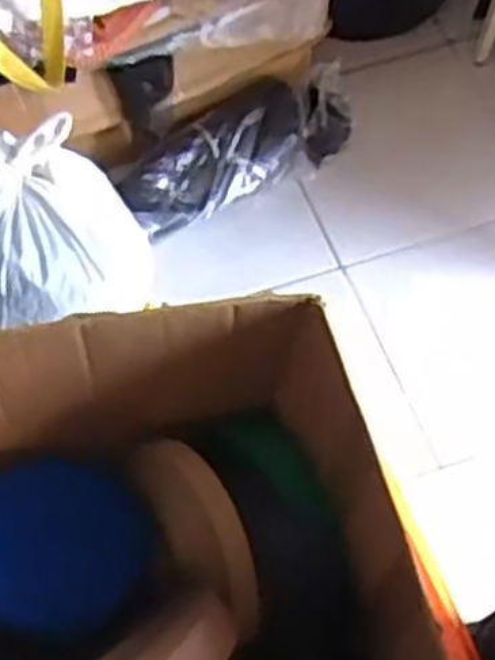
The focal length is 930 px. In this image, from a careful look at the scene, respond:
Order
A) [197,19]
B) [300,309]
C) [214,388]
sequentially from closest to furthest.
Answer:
[300,309] < [214,388] < [197,19]

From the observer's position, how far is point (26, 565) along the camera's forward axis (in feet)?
2.607

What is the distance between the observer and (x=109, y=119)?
1528 mm

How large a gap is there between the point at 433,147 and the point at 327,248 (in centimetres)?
29.7

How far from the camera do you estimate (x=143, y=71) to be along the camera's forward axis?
4.963 ft

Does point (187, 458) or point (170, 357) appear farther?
point (187, 458)

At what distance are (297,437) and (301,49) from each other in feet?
3.352

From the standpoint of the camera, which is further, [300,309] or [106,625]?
[106,625]

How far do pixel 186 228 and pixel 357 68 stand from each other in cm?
47.5

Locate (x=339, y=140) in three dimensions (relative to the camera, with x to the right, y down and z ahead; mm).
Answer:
(159, -322, 1707)

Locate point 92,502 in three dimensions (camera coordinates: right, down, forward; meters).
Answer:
(-0.145, 0.160, 0.854)

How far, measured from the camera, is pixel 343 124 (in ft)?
5.657

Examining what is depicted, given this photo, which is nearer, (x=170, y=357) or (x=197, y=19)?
(x=170, y=357)

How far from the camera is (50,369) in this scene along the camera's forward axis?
0.725m

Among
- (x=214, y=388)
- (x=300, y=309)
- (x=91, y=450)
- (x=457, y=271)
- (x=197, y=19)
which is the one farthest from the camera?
(x=457, y=271)

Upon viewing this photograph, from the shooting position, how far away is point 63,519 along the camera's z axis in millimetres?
833

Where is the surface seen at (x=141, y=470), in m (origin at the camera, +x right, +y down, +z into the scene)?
(-0.099, 0.131, 0.858)

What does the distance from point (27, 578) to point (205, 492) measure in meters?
0.174

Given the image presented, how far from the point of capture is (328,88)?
5.716ft

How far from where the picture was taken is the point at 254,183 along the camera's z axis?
5.375ft

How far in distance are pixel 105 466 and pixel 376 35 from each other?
1.199 m

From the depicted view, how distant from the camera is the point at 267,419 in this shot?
2.595 feet

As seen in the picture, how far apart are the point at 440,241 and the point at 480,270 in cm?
8.7
